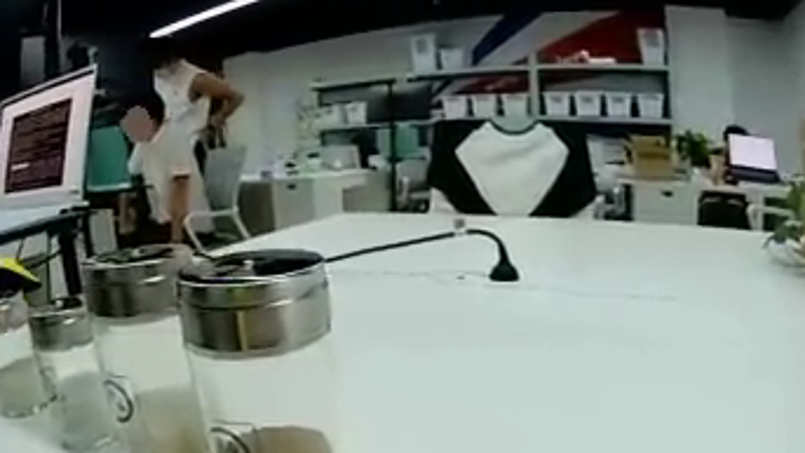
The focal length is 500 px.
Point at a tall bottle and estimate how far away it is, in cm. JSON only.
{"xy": [261, 400], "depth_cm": 15.5}
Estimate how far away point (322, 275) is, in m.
0.163
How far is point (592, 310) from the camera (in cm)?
45.9
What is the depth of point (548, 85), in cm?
446.2
